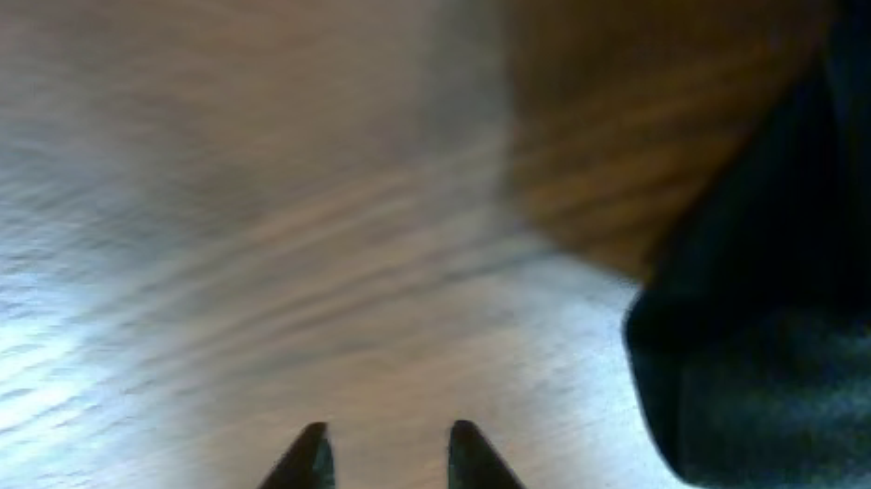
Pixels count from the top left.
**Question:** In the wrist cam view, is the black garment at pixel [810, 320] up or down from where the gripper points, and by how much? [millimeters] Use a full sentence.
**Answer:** The up/down offset of the black garment at pixel [810, 320] from the tool axis, in the tool frame, is 17 millimetres up.

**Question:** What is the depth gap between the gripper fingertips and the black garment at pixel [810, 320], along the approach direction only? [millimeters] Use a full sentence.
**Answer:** Along the tool axis, the black garment at pixel [810, 320] sits beyond the tool tip by 11 millimetres.

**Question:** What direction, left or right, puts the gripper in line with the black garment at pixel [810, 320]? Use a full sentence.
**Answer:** To line up with the black garment at pixel [810, 320], the gripper must shift right.

